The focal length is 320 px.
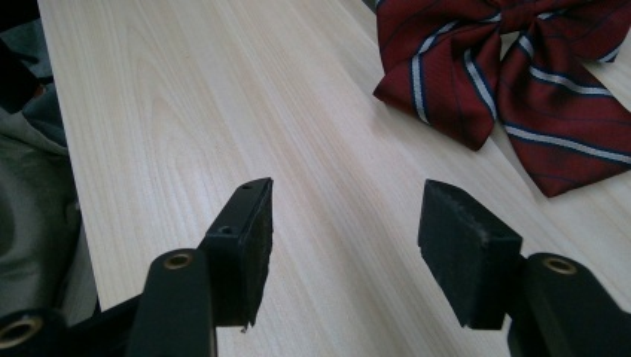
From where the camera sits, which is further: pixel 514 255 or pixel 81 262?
pixel 81 262

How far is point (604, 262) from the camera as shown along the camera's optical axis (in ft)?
0.48

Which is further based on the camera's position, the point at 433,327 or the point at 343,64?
the point at 343,64

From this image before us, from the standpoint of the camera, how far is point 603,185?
0.16 metres

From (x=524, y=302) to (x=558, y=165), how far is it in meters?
0.12

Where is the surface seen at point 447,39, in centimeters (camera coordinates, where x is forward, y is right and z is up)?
(16.1, 6.6, 6.9)

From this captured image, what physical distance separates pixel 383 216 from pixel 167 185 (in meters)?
0.13

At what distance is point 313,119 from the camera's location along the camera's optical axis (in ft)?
0.65

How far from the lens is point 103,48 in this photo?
25.5 centimetres

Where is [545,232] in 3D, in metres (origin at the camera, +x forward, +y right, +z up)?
(0.154, 0.110, -0.026)

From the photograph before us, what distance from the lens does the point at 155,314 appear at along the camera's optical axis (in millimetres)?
54

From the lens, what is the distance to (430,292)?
15.3cm

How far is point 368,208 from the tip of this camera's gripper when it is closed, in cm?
6.4

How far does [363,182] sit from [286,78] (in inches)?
3.50

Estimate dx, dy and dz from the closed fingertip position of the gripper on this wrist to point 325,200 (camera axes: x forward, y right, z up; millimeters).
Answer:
(66, -3, -5)

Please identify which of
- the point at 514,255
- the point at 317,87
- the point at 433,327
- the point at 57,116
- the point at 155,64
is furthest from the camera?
the point at 57,116

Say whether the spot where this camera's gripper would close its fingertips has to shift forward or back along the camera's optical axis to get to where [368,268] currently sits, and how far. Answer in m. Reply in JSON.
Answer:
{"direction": "forward", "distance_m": 0.049}

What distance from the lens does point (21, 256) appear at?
235mm

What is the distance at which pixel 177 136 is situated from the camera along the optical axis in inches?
8.32

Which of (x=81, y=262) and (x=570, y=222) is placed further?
(x=81, y=262)

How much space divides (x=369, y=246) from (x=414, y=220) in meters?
0.03

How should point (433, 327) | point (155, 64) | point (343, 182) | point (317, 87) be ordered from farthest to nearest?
point (155, 64), point (317, 87), point (343, 182), point (433, 327)

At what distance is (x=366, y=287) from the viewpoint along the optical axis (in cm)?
15.9

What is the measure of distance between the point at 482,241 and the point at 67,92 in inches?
11.63

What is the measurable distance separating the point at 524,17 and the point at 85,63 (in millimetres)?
299

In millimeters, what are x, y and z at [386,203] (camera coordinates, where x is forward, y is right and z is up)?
(172, 38, -13)

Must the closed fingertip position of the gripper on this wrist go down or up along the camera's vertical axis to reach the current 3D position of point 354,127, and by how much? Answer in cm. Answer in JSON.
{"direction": "up", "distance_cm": 3.7}
